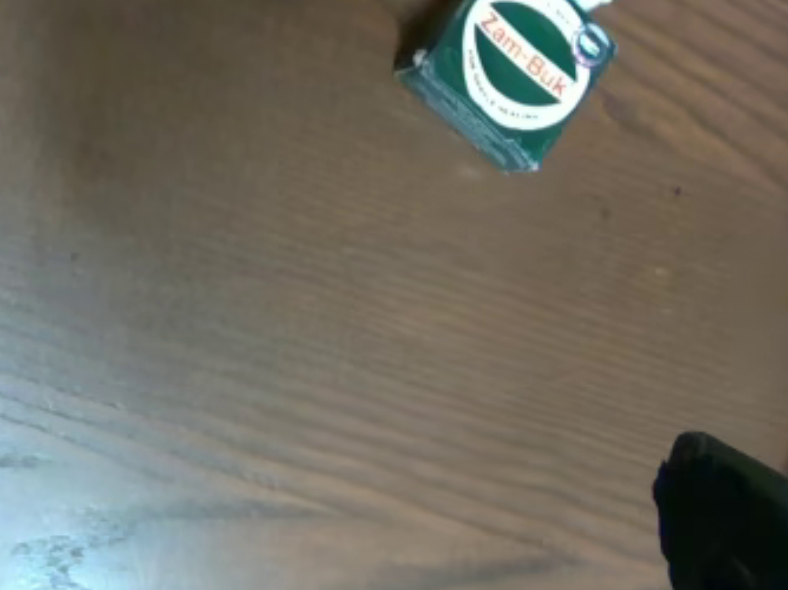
Q: Please work out how wide the dark green box at 506,71 is.
A: Approximately 0.061 m
Q: What's the depth to the dark green box at 506,71?
A: Approximately 0.285 m
